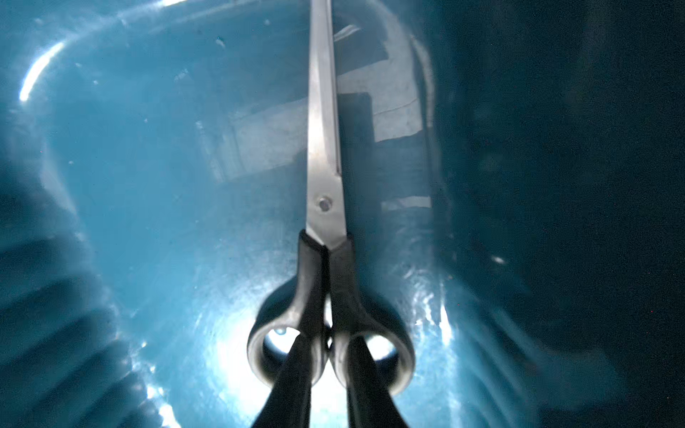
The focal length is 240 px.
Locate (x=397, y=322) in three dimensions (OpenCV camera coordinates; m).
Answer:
(0.026, 0.042, 0.097)

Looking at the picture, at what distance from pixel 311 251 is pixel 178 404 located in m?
0.100

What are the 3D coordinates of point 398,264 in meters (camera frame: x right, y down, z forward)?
(0.025, 0.019, 0.091)

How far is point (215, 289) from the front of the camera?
0.094 metres

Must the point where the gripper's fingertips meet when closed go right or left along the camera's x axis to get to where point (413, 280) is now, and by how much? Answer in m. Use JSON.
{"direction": "right", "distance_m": 0.026}

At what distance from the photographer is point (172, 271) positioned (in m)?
0.092

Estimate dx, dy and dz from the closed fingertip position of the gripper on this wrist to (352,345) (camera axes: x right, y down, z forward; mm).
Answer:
(1, -10, -17)

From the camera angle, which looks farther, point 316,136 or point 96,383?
point 96,383

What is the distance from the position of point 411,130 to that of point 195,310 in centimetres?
10.4

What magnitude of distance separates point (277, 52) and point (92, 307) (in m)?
0.114

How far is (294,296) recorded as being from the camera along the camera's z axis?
3.38 inches

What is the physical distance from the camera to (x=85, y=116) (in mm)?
77

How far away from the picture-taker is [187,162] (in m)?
0.081

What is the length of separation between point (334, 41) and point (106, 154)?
0.271 ft

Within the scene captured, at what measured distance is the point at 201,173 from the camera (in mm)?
82

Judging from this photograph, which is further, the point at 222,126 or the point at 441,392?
the point at 441,392

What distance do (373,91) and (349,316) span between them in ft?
0.235

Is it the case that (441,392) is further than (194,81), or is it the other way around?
(441,392)

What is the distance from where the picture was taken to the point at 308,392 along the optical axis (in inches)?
2.51

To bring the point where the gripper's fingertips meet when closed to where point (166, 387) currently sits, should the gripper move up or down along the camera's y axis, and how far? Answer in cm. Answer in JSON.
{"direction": "down", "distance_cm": 2.4}

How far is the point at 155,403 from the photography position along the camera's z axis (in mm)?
112

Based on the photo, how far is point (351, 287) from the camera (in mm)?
85

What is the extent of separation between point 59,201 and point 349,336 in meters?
0.111

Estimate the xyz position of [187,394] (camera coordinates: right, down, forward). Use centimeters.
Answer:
(-6.6, 7.9, 11.0)

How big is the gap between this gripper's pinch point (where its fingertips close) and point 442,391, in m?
0.049
